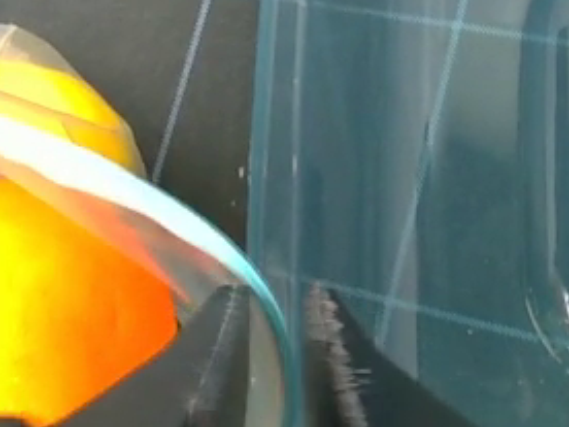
Distance of point x=458, y=62 from the lens?
a. 848 mm b. 306 mm c. 604 mm d. 430 mm
b

Report the depth value at point x=378, y=157.
a. 308 mm b. 556 mm
a

Let me know the depth of point x=357, y=89.
a. 200 mm b. 315 mm
b

